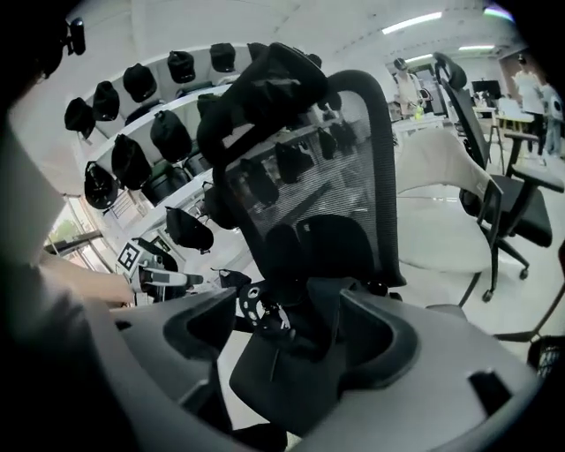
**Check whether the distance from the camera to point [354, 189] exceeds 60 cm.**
Nope

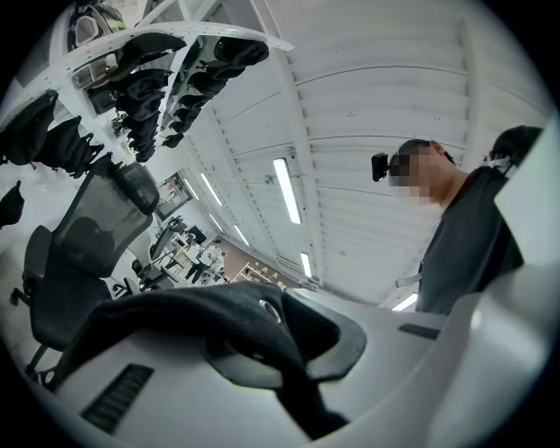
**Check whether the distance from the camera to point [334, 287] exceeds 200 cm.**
Yep

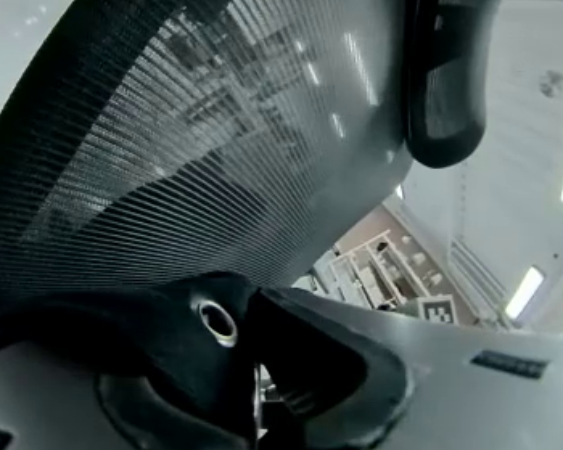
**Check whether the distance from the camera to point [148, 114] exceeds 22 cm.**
Nope

